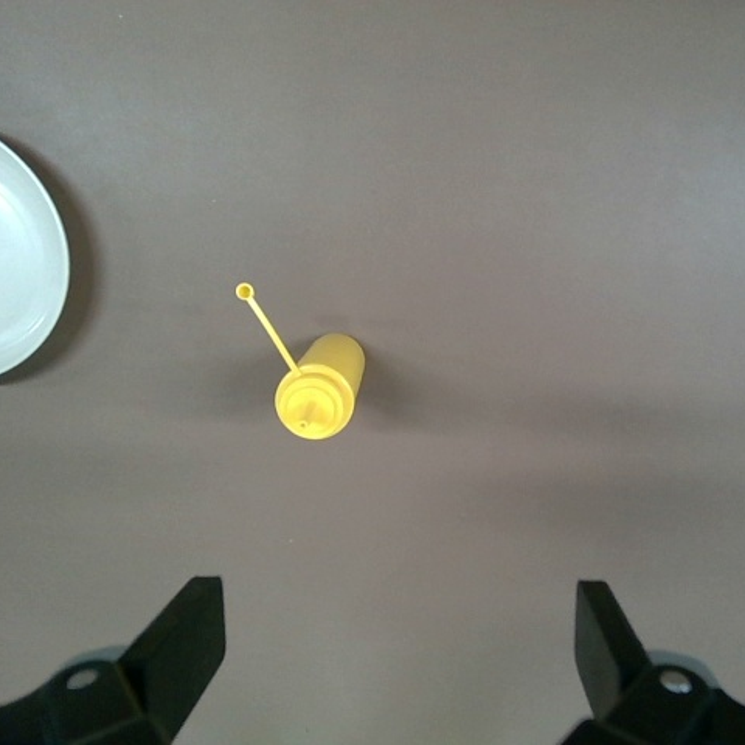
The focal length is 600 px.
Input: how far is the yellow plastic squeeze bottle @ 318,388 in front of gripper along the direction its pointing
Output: Still 7.7 inches.
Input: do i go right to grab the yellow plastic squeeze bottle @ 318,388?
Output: no
